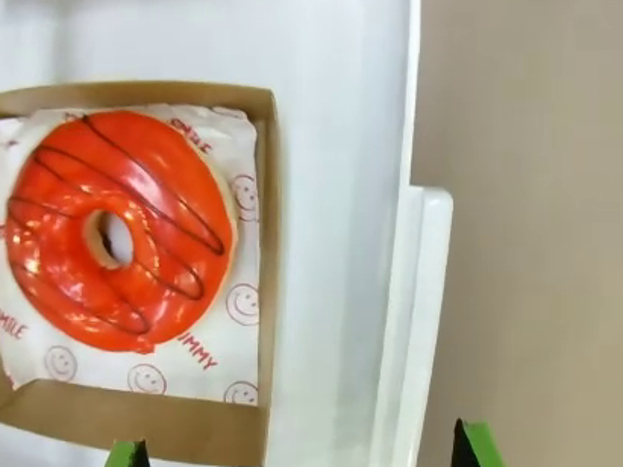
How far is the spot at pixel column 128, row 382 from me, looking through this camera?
9.2 inches
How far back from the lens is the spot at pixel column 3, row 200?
8.1 inches
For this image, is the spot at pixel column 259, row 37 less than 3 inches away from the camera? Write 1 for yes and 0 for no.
0
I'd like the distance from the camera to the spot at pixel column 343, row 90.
8.0 inches
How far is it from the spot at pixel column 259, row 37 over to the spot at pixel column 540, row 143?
4.5 inches
